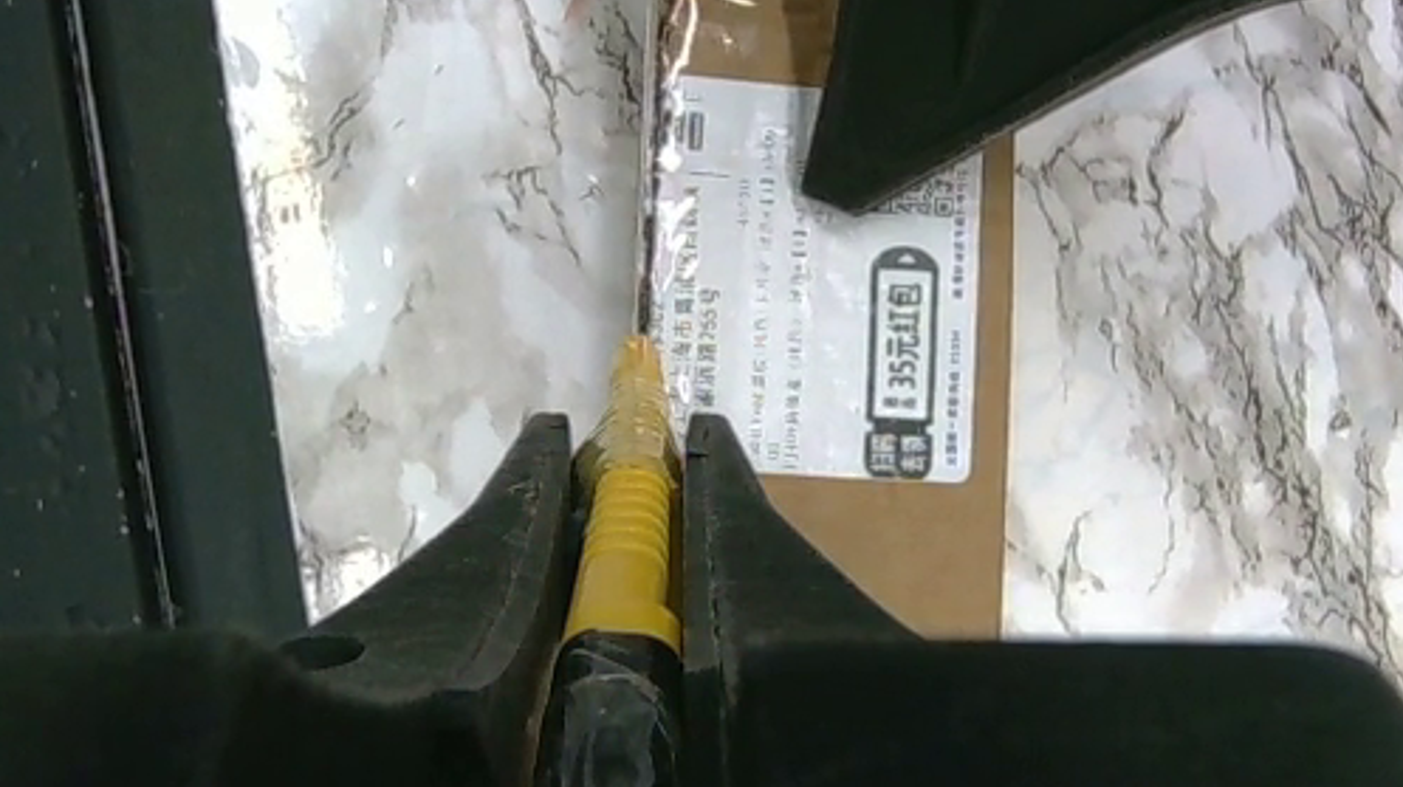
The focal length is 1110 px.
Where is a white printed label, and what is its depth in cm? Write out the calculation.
Location: (808, 320)
Opposite edges: (652, 274), (974, 285)
Size in the image = √((974 − 652)² + (285 − 274)²) = 322 px
Physical size ≈ 6.3 cm
Depth = focal length × physical size / size in the image = 1110 × 6.3 / 322 = 21.7 cm
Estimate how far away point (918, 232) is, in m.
0.21
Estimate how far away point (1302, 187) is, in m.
0.30
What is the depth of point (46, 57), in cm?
27.4
